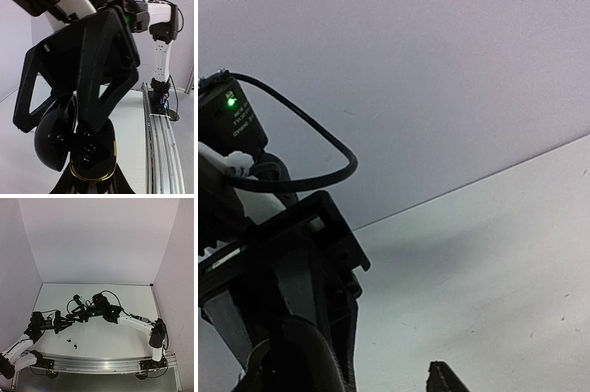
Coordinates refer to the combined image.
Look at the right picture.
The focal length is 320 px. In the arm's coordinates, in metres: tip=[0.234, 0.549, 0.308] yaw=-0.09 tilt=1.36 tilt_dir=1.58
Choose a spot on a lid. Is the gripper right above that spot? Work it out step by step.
Lid: pixel (293, 390)
Spot straight below the gripper: (348, 382)
Offset right in the picture ~ -0.012 m
Offset up in the picture ~ -0.006 m
Picture right, in the arm's axes = (cos(yaw), sin(yaw)) = (cos(-0.09), sin(-0.09)) = (0.996, -0.090)
Picture up, in the arm's axes = (-sin(yaw), cos(yaw)) = (0.090, 0.996)
Move = offset right * picture right + offset up * picture up = -0.012 * (0.996, -0.090) + (-0.006) * (0.090, 0.996) = (-0.012, -0.005) m
New position = tip + move = (0.234, 0.549) + (-0.012, -0.005) = (0.222, 0.544) m
Distance to move = sqrt((-0.012)**2 + (-0.005)**2) = 0.013 m
Lined up (within 0.02 m)? 0.013 < 0.02, so yes
